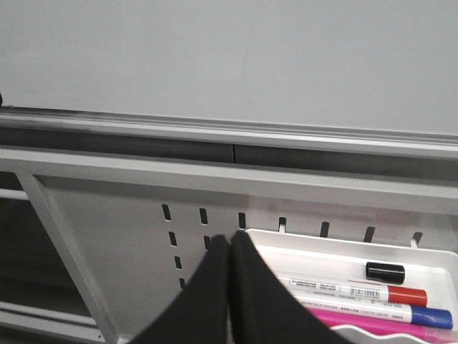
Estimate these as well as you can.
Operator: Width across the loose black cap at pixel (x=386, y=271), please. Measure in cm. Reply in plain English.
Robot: The width across the loose black cap at pixel (x=386, y=271) works out to 1.7 centimetres.
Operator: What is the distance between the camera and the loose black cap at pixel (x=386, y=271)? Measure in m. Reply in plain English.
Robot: From where the picture was taken, the loose black cap at pixel (x=386, y=271) is about 0.324 metres away.
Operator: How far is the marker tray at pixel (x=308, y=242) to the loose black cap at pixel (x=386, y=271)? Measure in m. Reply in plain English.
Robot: Measured point to point, the marker tray at pixel (x=308, y=242) and the loose black cap at pixel (x=386, y=271) are 0.073 metres apart.
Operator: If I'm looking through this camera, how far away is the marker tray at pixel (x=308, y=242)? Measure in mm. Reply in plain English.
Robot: The z-distance from the camera to the marker tray at pixel (x=308, y=242) is 347 millimetres.
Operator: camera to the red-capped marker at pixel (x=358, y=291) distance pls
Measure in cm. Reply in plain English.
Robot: The red-capped marker at pixel (x=358, y=291) is at a depth of 31.4 centimetres.
